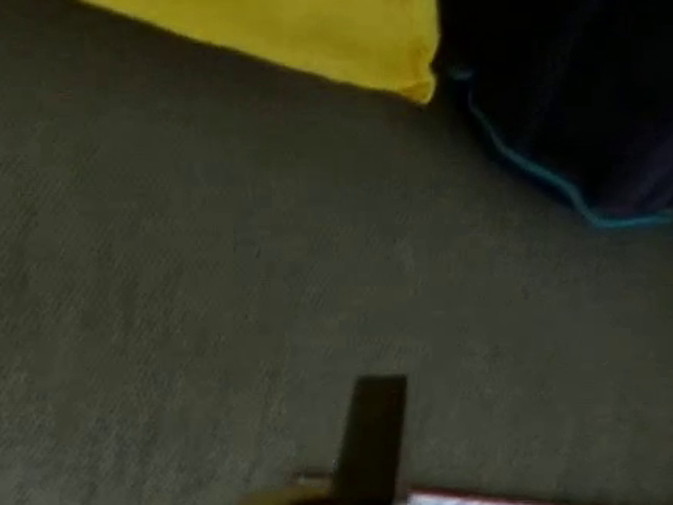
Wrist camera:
[request] Range to the point at (173, 264)?
(A) 53.3 cm
(B) 114.9 cm
[reply] A
[request] Depth estimate for the point at (605, 473), please.
(A) 155.4 cm
(B) 252.7 cm
(C) 95.6 cm
(D) 58.8 cm
[reply] D
[request] Can you measure the point at (605, 473) to the point at (196, 283)?
(A) 9.7 cm
(B) 36.6 cm
(C) 23.5 cm
(D) 15.1 cm
[reply] C
[request] distance the point at (254, 384) and the point at (541, 364)
(A) 14.6 cm
(B) 22.5 cm
[reply] A
[request] Please report the distance between the lens and the point at (254, 384).
(A) 31.0 cm
(B) 54.4 cm
[reply] B
[request] I'm checking: the point at (523, 240) further than 32 cm from the camera?
(A) No
(B) Yes
[reply] B
